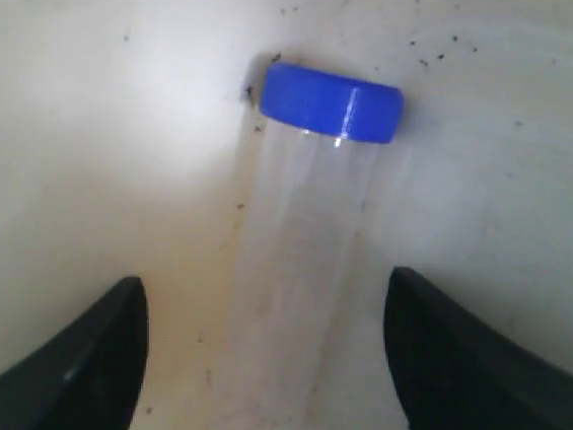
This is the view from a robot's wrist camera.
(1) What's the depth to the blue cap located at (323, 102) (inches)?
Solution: around 4.4 in
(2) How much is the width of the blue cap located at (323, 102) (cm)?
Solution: around 1.3 cm
